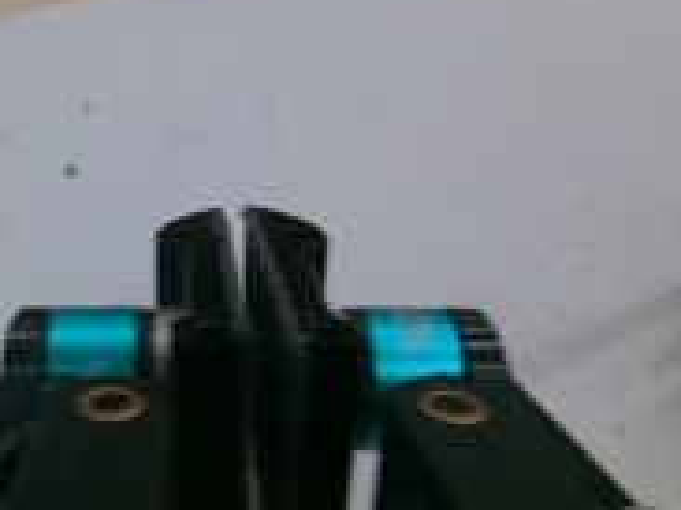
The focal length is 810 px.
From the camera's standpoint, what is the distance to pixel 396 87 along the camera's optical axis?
35.1 cm

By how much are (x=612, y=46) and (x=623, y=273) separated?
0.138m

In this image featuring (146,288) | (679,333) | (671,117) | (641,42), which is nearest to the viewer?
(146,288)

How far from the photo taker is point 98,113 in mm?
299

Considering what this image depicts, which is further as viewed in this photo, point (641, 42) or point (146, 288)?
point (641, 42)

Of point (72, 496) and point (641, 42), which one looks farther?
point (641, 42)

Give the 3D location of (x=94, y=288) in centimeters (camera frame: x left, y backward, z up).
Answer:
(7.9, -25.1, -1.1)

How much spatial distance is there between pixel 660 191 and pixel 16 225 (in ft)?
0.811

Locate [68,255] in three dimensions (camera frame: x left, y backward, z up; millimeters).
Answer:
(89, -256, 0)

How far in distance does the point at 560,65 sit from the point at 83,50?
0.688ft

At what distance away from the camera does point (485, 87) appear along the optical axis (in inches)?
14.37

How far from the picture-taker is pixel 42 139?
0.932 feet

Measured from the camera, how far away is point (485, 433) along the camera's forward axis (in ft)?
0.240

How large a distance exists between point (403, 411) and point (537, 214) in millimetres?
258

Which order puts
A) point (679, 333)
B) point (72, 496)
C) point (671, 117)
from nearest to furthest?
point (72, 496)
point (679, 333)
point (671, 117)

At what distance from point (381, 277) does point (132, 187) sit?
0.092 metres

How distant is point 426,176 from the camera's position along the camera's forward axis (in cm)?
32.1

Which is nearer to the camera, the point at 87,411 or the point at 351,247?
the point at 87,411

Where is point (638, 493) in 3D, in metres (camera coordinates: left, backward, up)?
(-0.085, -0.258, -0.070)

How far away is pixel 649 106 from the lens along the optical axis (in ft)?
1.255

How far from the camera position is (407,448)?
0.240 feet

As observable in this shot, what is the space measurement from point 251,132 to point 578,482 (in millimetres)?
260

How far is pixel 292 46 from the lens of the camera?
0.352 meters
